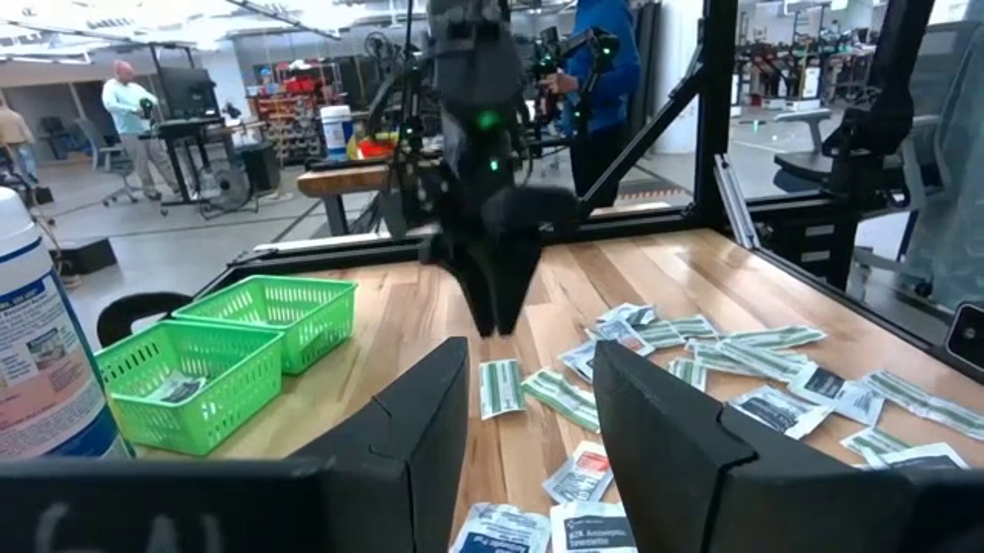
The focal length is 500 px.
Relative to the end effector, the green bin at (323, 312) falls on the left.
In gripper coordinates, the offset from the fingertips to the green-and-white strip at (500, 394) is one centimetre left, eighteen centimetres down and twenty-six centimetres forward.
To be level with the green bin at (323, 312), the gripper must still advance thirty-six centimetres.
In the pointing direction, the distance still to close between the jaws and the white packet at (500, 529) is thirteen centimetres.
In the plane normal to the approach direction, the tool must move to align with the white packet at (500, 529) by one centimetre left and eighteen centimetres down.
